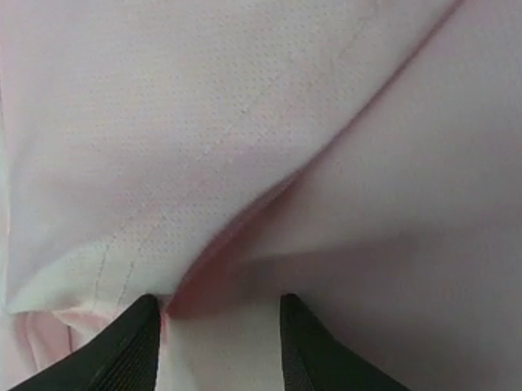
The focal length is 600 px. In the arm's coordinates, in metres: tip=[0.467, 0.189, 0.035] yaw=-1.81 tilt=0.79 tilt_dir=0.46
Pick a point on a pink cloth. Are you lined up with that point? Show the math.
Pink cloth: at (216, 87)
Going straight down, the gripper lands at: (225, 305)
Error right in the picture ≈ 0.002 m
Error up in the picture ≈ 0.054 m
Picture right, in the arm's axes = (cos(yaw), sin(yaw)) = (cos(-1.81), sin(-1.81)) = (-0.237, -0.972)
Picture up, in the arm's axes = (-sin(yaw), cos(yaw)) = (0.972, -0.237)
Move = error right · picture right + error up · picture up = 0.002 · (-0.237, -0.972) + 0.054 · (0.972, -0.237) = (0.052, -0.015) m
Goal = tip + move = (0.467, 0.189) + (0.052, -0.015) = (0.519, 0.174) m
Distance to move = √(0.052² + (-0.015)²) = 0.054 m
Lined up (within 0.02 m)? 0.054 ≥ 0.02, so no
